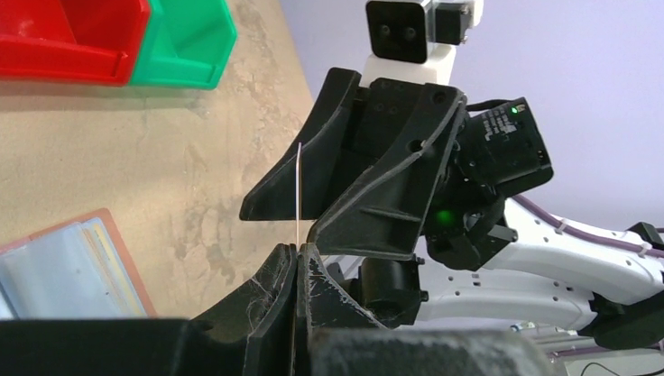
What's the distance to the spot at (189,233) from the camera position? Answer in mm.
369 mm
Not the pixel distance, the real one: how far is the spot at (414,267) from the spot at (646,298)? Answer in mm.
229 mm
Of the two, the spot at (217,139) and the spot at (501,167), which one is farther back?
the spot at (217,139)
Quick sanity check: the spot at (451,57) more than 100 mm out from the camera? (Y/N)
Y
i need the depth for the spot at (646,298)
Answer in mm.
397 mm
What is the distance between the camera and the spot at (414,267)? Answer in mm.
474 mm
